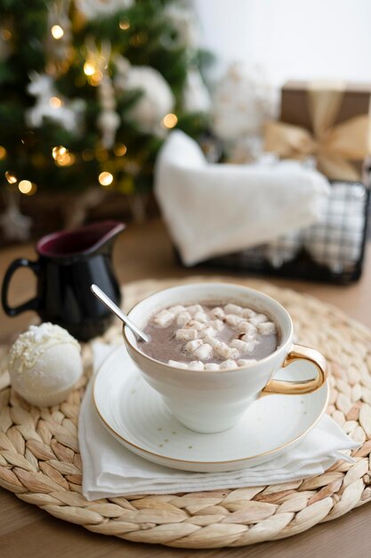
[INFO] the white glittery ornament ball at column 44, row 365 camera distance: 0.614 m
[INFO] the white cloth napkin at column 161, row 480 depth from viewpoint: 0.552 m
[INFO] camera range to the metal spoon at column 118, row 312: 0.573 m
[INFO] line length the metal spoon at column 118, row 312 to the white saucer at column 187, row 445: 0.096 m
